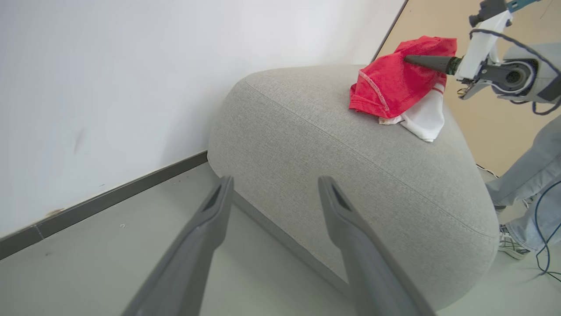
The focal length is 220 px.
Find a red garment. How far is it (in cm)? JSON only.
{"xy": [395, 84], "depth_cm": 35.1}
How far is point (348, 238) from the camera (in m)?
0.077
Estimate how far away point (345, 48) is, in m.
1.044
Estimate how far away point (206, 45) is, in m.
0.419
